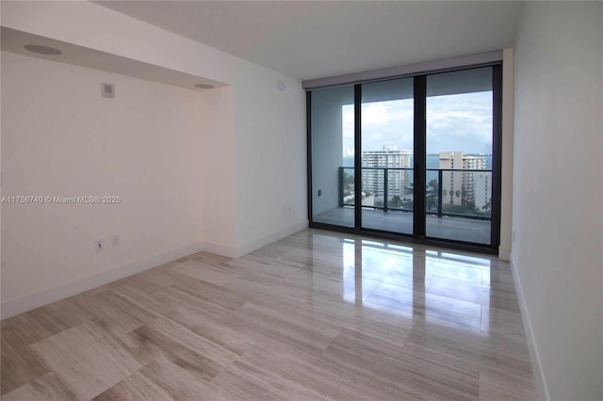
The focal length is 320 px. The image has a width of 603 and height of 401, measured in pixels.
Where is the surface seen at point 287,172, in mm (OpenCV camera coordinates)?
(-211, -430, 4949)

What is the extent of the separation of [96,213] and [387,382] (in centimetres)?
300

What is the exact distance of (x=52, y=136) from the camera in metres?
2.80

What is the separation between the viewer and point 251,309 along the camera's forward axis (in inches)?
107

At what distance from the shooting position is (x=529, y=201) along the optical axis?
91.9 inches

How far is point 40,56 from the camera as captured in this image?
267cm

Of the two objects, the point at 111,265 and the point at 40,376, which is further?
the point at 111,265

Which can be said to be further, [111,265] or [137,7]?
[111,265]

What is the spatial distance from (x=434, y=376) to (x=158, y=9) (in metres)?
3.31

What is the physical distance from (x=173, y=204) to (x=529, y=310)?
12.0 ft

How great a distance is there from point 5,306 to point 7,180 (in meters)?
1.01

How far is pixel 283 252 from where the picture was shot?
4.21 metres

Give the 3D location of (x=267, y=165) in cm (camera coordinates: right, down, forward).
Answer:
(-49, -50, 451)

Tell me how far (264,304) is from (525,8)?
3.16 m

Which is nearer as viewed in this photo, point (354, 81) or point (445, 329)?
point (445, 329)

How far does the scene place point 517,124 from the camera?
3068 mm

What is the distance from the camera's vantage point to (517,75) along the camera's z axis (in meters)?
3.11

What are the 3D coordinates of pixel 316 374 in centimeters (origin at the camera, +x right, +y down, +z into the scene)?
(9, 104, 191)

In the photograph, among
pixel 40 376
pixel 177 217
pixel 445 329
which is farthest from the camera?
pixel 177 217

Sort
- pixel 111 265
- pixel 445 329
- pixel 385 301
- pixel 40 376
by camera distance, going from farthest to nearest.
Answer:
1. pixel 111 265
2. pixel 385 301
3. pixel 445 329
4. pixel 40 376

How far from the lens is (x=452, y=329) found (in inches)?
92.3

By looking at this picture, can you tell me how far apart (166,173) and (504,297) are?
12.3 feet

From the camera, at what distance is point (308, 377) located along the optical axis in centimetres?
188
